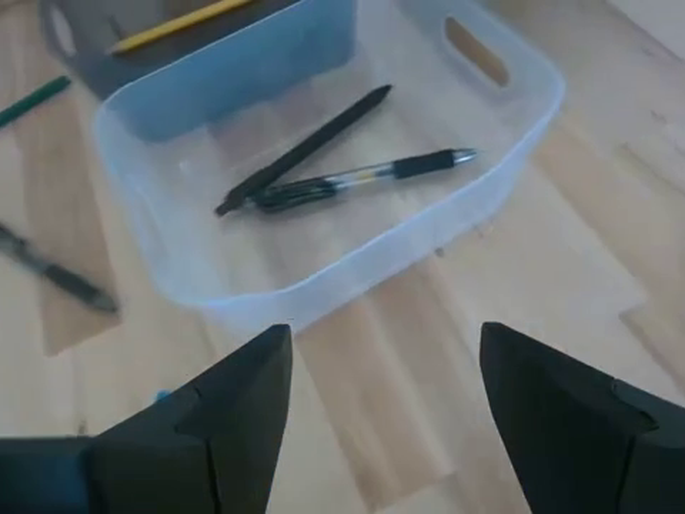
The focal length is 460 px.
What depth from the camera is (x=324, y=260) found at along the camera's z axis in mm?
267

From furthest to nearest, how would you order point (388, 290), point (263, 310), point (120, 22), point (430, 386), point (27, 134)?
point (120, 22) > point (27, 134) > point (388, 290) > point (430, 386) > point (263, 310)

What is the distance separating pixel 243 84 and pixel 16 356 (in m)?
0.208

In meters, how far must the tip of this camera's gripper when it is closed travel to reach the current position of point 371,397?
0.131

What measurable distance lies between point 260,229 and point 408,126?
0.119 m

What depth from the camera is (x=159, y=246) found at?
286mm

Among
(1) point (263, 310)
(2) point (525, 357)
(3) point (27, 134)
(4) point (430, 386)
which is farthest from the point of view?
(3) point (27, 134)

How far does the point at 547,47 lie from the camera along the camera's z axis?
0.327 m

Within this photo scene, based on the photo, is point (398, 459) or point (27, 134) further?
point (27, 134)

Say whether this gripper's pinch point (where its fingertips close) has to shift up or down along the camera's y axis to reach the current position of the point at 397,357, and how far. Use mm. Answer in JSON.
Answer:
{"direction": "down", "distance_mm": 32}

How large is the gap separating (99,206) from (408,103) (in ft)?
0.718

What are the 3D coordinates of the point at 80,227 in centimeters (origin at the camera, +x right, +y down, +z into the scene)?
(-17.0, -1.9, 29.9)

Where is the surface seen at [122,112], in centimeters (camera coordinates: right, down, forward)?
(-11.4, -7.5, 23.9)

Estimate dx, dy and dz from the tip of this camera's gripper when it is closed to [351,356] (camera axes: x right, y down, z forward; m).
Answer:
(-0.005, 0.032, 0.132)

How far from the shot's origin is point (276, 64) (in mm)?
291

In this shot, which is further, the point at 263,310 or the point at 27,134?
the point at 27,134

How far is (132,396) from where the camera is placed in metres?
0.243

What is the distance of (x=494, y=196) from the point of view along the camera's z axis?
0.255 m

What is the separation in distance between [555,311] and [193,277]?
0.662ft

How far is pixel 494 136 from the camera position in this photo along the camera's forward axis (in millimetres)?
296

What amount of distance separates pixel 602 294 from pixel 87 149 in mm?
347

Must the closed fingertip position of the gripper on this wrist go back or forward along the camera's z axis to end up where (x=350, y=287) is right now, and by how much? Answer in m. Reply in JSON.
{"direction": "forward", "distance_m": 0.130}

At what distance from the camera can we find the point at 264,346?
0.300 ft

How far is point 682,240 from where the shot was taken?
0.250 metres

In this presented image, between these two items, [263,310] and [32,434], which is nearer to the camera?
[263,310]

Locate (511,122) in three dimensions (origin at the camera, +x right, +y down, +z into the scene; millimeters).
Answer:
(109, -87, 300)

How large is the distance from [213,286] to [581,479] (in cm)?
22.9
